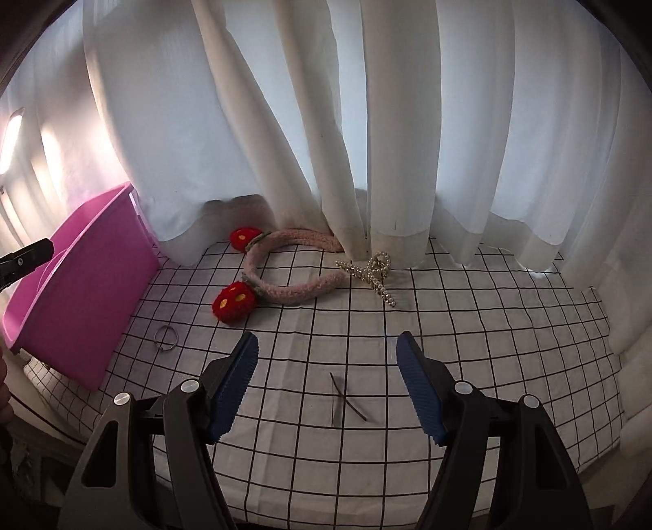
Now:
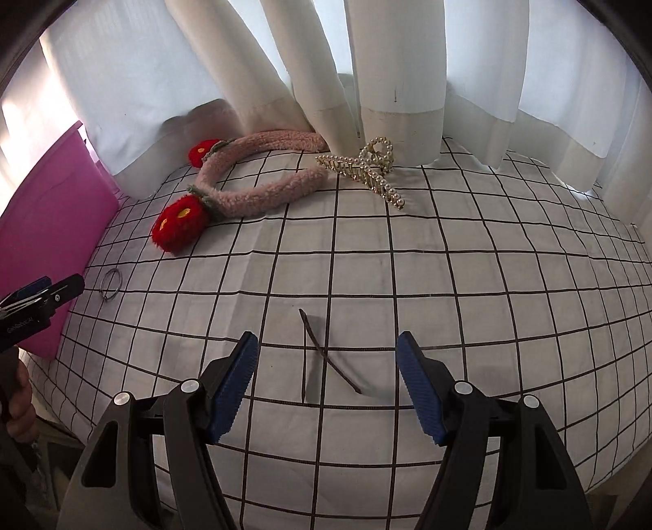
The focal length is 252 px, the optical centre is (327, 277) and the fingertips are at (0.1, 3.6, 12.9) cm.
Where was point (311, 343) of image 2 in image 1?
[336, 392]
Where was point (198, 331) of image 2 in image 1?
[258, 383]
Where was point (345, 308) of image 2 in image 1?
[357, 371]
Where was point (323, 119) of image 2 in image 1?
[343, 234]
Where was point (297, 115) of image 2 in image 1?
[322, 223]
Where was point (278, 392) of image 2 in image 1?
[316, 421]
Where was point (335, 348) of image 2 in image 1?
[351, 395]
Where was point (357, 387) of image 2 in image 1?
[364, 418]
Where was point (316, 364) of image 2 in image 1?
[339, 404]
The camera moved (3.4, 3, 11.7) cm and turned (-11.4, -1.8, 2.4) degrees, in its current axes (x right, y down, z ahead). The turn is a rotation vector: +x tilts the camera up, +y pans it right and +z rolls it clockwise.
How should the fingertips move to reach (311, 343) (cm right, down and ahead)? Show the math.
Same point in image 1: (336, 392)
Lens distortion: small
Without the rotation = (336, 392) rotated by (11.4, 1.8, -2.4) degrees = (347, 335)
Disparity in x = 347 - 311 = 36 px
Pixels from centre = 347 - 327 = 20 px
Depth = (focal length * move right - pixels from centre * move ahead) / disparity = (252 * 3.4 - 20 * 11.7) / 36 = (856.8 - 234) / 36 = 622.8 / 36 = 17.3 cm
Right of the camera = (x - centre x) * depth / focal length = (311 - 327) * 17.3 / 252 = -1.1 cm
Down from the camera = (y - centre y) * depth / focal length = (343 - 277) * 17.3 / 252 = 4.5 cm
Offset = (right, down, depth) - fingertips = (-1.1, 4.5, 17.3) - (0.1, 3.6, 12.9) = (-1.2, 0.9, 4.4) cm
Would closing now pinch that exact spot? no
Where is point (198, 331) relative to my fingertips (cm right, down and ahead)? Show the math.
Same point in image 1: (258, 383)
Lens distortion: too large to triangulate
Depth ~ 18.2 cm
Right of the camera ~ -10.5 cm
Down from the camera ~ 4.4 cm
Offset = (right, down, depth) - fingertips = (-10.5, 4.4, 18.2) - (0.1, 3.6, 12.9) = (-10.6, 0.8, 5.3) cm
Would closing now pinch that exact spot? no
